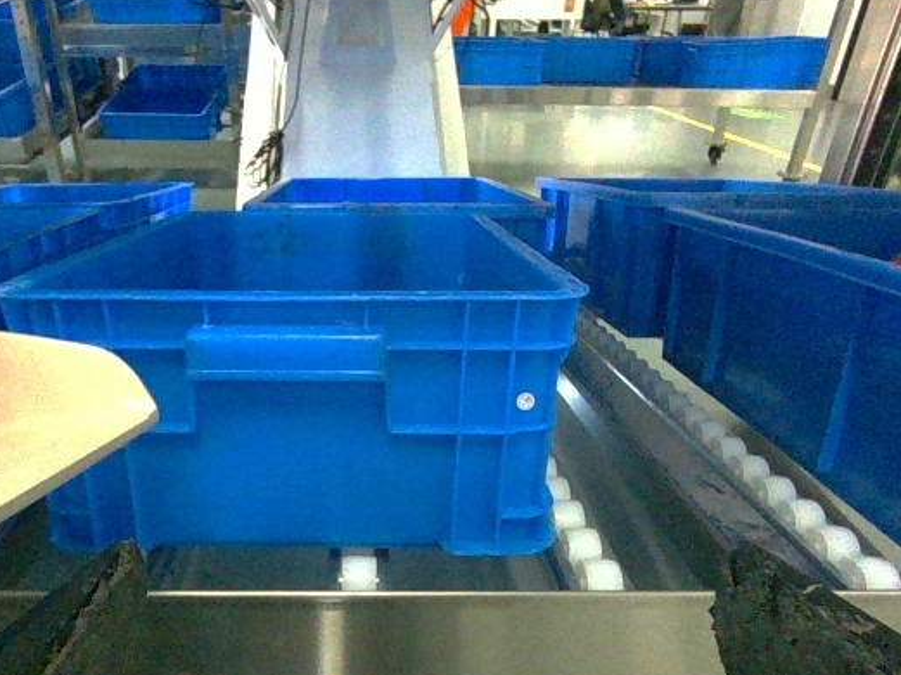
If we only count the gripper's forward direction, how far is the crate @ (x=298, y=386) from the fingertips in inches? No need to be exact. 10
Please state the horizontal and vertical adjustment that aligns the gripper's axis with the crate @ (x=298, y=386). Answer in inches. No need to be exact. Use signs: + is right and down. (-2, 4)
